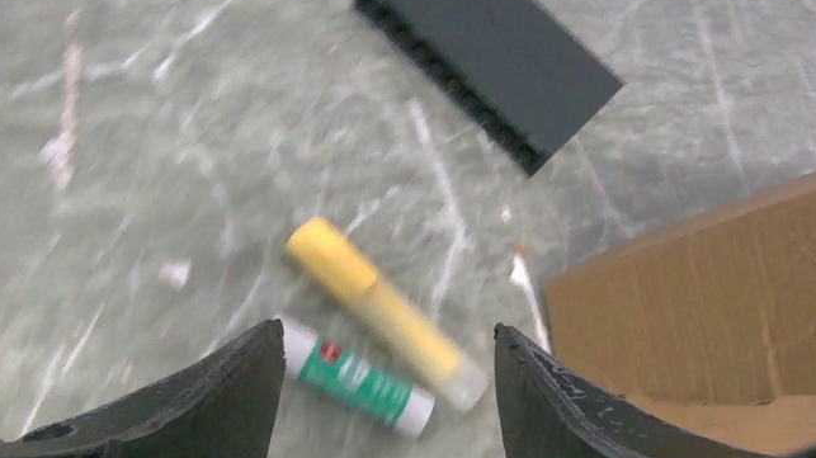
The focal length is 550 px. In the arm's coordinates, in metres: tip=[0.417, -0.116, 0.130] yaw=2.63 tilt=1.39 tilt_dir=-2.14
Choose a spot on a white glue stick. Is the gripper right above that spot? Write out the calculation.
White glue stick: pixel (354, 382)
Going straight down, the gripper lands at: (319, 419)
Gap right in the image ~ 0.011 m
Gap up in the image ~ 0.013 m
Image right, in the arm's axes = (cos(yaw), sin(yaw)) = (cos(2.63), sin(2.63)) = (-0.872, 0.490)
Image up, in the arm's axes = (-sin(yaw), cos(yaw)) = (-0.490, -0.872)
Move = gap right * image right + gap up * image up = 0.011 * (-0.872, 0.490) + 0.013 * (-0.490, -0.872) = (-0.016, -0.006) m
Target = tip + move = (0.417, -0.116) + (-0.016, -0.006) = (0.401, -0.122) m
Length of the move = sqrt((-0.016)**2 + (-0.006)**2) = 0.017 m
Lined up (within 0.02 m)? 0.017 < 0.02, so yes
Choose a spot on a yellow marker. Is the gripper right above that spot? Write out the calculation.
Yellow marker: pixel (320, 249)
Going straight down, the gripper lands at: (319, 419)
Gap right in the image ~ -0.010 m
Gap up in the image ~ 0.073 m
Image right, in the arm's axes = (cos(yaw), sin(yaw)) = (cos(2.63), sin(2.63)) = (-0.872, 0.490)
Image up, in the arm's axes = (-sin(yaw), cos(yaw)) = (-0.490, -0.872)
Move = gap right * image right + gap up * image up = -0.010 * (-0.872, 0.490) + 0.073 * (-0.490, -0.872) = (-0.027, -0.069) m
Target = tip + move = (0.417, -0.116) + (-0.027, -0.069) = (0.390, -0.185) m
Length of the move = sqrt((-0.027)**2 + (-0.069)**2) = 0.074 m
Lined up (within 0.02 m)? 0.074 >= 0.02, so no
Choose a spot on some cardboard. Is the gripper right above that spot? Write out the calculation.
Cardboard: pixel (773, 302)
Going straight down, the gripper lands at: (319, 419)
Gap right in the image ~ 0.139 m
Gap up in the image ~ 0.026 m
Image right, in the arm's axes = (cos(yaw), sin(yaw)) = (cos(2.63), sin(2.63)) = (-0.872, 0.490)
Image up, in the arm's axes = (-sin(yaw), cos(yaw)) = (-0.490, -0.872)
Move = gap right * image right + gap up * image up = 0.139 * (-0.872, 0.490) + 0.026 * (-0.490, -0.872) = (-0.134, 0.045) m
Target = tip + move = (0.417, -0.116) + (-0.134, 0.045) = (0.283, -0.071) m
Length of the move = sqrt((-0.134)**2 + 0.045**2) = 0.141 m
Lined up (within 0.02 m)? 0.141 >= 0.02, so no
